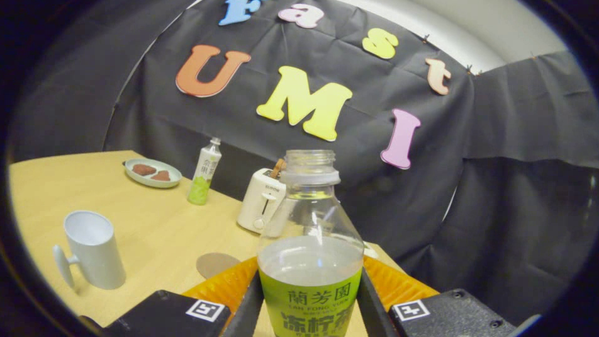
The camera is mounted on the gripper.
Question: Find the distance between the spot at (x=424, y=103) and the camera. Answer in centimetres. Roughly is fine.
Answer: around 83 centimetres

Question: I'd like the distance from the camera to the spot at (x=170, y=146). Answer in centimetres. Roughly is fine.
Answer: around 72 centimetres

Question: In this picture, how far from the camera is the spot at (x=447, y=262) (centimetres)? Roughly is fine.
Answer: around 65 centimetres

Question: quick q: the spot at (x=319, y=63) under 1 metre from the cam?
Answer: yes

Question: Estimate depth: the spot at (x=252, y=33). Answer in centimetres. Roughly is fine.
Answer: around 75 centimetres

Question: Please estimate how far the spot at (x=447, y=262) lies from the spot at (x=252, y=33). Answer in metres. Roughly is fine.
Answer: around 1.58 metres

